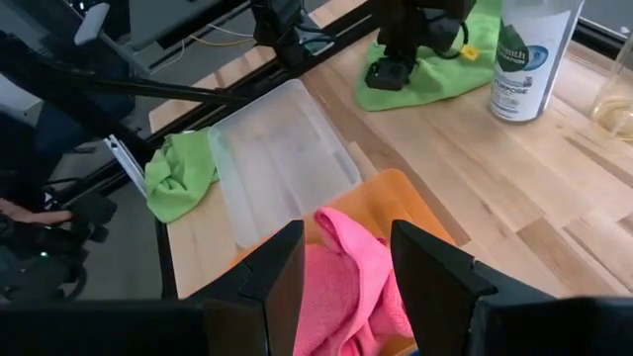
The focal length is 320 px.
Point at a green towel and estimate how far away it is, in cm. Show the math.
Location: (181, 172)
Edges: (146, 182), (215, 171)
Apparent size = √((215 - 146)² + (182 - 171)²) = 70 px
Physical size ≈ 12.9 cm
Depth = focal length × physical size / apparent size = 320 × 12.9 / 70 = 59.0 cm
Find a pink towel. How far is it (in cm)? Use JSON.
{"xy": [352, 315], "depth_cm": 33.2}
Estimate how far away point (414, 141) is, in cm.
49.5
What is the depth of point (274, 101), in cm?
65.5
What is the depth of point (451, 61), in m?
0.527
